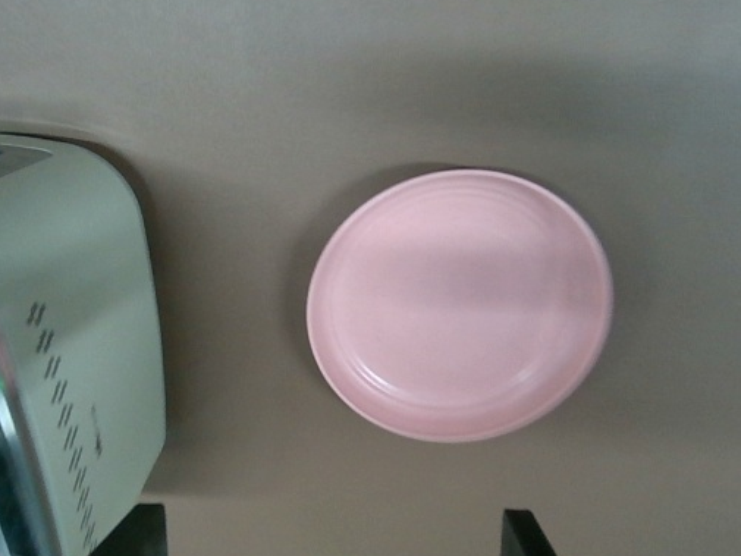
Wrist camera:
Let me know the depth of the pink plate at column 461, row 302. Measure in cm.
The depth is 39 centimetres.
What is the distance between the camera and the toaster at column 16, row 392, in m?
It's 0.23 metres away.
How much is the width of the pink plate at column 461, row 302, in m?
Around 0.20 metres across.
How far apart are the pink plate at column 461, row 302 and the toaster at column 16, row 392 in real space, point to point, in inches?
Roughly 10 inches in a straight line.
